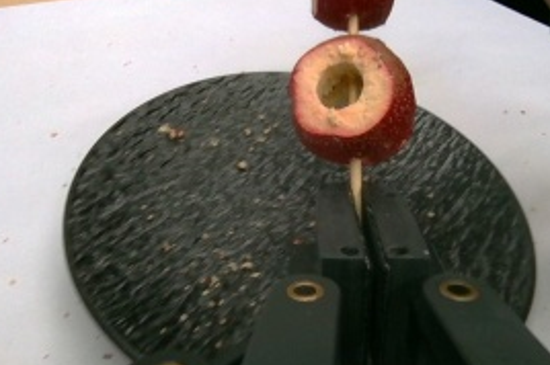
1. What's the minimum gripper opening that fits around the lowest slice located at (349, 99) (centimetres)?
Probably around 2.7cm.
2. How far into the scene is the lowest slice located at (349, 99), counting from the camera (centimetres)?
Approximately 10.2cm.
